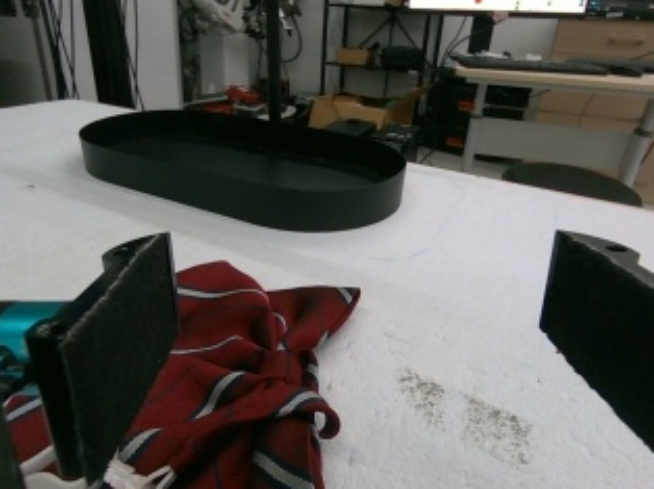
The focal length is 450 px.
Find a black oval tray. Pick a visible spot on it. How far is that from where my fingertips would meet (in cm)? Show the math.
Where the fingertips would meet: pixel (347, 265), depth ≈ 11.2 cm
Black oval tray: pixel (284, 175), depth ≈ 40.3 cm
Forward = object depth − fingertip depth = 40.3 − 11.2 = 29.1 cm
Right of the fingertips ≈ -3.3 cm
Down from the fingertips ≈ -6.2 cm
Distance = √(forward² + right² + down²) = √(29.1² + (-3.3)² + (-6.2)²) = 29.9 cm
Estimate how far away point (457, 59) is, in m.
1.507
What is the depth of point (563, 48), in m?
2.181
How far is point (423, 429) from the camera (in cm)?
16.2
